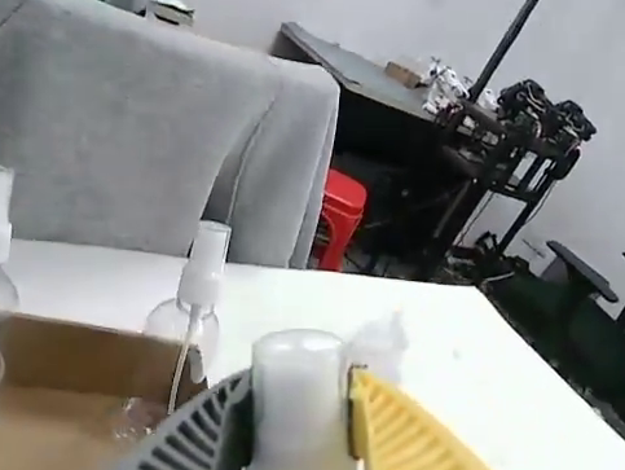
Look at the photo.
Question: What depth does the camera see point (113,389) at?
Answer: 39.0 centimeters

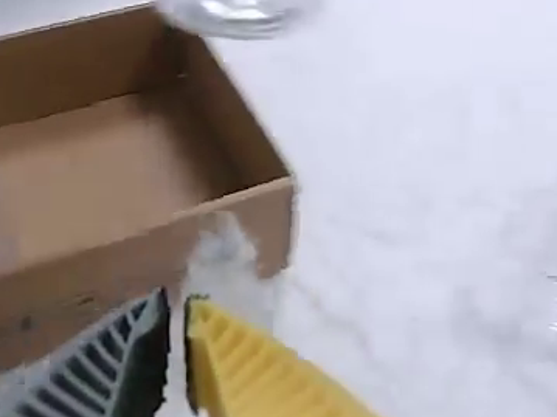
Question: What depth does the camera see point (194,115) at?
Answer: 42.0 centimeters

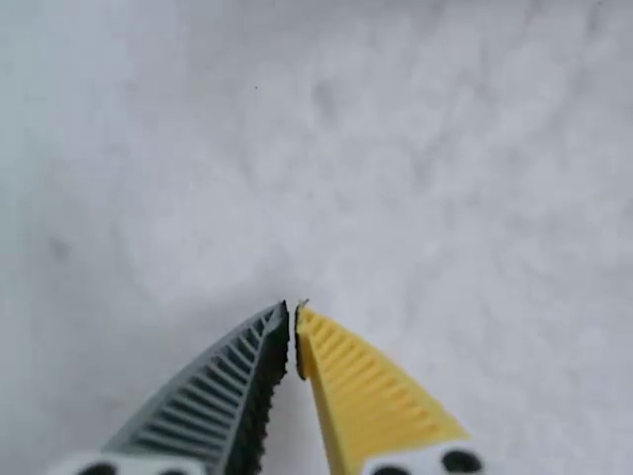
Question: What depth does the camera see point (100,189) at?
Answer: 16.1 centimeters

